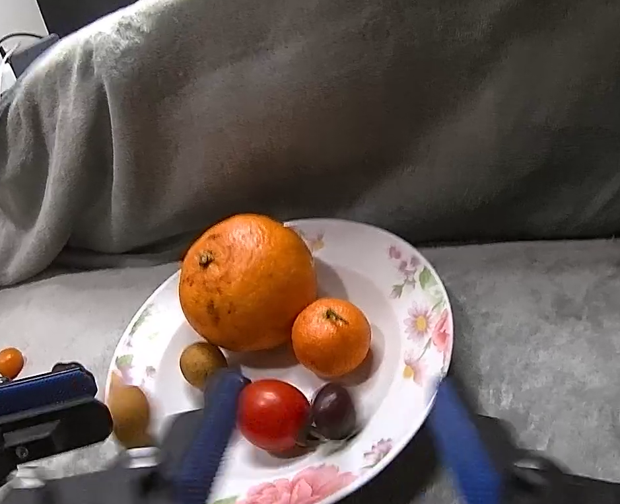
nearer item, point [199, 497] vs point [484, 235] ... point [199, 497]
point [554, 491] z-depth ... 2.3 inches
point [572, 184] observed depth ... 7.7 inches
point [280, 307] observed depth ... 7.5 inches
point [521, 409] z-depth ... 5.9 inches
